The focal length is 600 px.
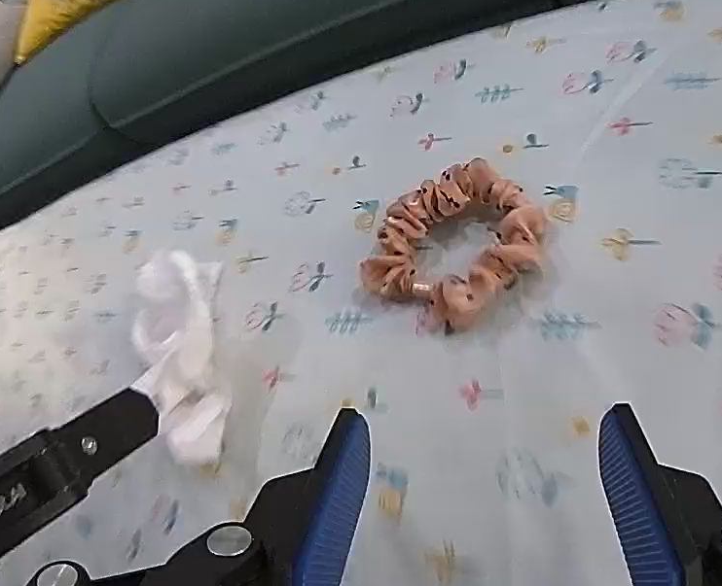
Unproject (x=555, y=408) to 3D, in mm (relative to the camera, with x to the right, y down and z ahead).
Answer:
(66, 41, 200)

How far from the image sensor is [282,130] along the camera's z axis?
14.65 inches

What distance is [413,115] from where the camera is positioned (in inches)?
12.39

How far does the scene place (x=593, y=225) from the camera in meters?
0.226

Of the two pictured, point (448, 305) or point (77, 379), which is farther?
point (77, 379)

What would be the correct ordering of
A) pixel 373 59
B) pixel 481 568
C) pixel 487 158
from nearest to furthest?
pixel 481 568
pixel 487 158
pixel 373 59

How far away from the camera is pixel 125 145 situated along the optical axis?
93.1 centimetres

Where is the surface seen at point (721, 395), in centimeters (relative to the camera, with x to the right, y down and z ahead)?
(11.6, 3.5, 17.0)

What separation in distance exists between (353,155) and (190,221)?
12.2cm

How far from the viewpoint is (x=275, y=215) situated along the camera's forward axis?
33.3 cm

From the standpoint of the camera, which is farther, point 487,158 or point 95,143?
point 95,143

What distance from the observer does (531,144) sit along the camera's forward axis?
263mm

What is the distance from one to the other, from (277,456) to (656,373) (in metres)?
0.157

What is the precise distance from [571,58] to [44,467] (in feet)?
0.939

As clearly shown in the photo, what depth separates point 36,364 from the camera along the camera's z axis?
40.2 centimetres

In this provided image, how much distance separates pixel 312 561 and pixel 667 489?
0.056 metres

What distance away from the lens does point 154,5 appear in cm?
84.8

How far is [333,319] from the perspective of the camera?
10.77 inches

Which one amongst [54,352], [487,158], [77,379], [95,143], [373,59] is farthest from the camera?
[95,143]

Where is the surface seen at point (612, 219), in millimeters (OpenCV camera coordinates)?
(99, -29, 223)

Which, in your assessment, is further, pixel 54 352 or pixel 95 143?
pixel 95 143

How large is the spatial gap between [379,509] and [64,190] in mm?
1016

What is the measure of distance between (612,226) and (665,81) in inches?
3.36
